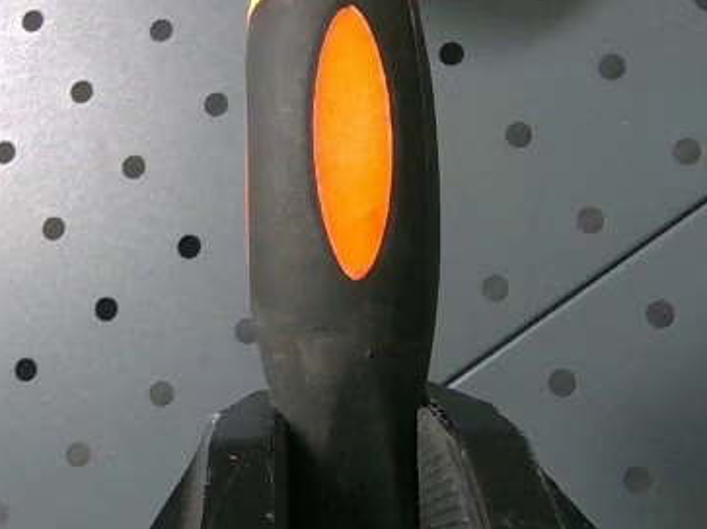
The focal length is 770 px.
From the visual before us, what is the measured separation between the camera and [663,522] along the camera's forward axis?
0.161m

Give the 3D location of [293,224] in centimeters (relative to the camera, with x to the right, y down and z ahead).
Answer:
(-0.7, -0.5, 8.9)

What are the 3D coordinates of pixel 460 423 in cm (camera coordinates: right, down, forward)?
(1.1, 1.7, 8.2)

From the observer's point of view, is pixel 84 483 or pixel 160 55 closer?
pixel 84 483

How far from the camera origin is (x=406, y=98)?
0.304 feet

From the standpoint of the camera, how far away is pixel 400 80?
0.093 metres

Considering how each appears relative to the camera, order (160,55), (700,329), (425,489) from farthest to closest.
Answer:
(160,55) > (700,329) > (425,489)

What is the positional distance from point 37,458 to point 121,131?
0.084 m

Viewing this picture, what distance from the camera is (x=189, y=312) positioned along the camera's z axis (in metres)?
0.179

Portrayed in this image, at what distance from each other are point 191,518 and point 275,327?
1.05 inches

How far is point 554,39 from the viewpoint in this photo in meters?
0.185

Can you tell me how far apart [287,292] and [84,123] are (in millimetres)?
126

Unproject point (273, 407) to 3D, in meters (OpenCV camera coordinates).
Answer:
(-0.010, 0.017, 0.089)

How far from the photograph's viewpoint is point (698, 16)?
183mm

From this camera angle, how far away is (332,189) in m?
0.089

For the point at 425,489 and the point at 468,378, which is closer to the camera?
the point at 425,489

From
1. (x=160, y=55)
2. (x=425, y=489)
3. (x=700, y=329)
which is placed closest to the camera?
(x=425, y=489)

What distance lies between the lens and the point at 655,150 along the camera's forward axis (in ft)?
0.584

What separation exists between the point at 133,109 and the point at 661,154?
0.124m

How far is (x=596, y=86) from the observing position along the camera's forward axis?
182 millimetres

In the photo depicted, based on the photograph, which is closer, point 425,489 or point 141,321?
point 425,489

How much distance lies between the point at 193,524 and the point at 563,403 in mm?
117

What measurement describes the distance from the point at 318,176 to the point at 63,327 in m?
0.116
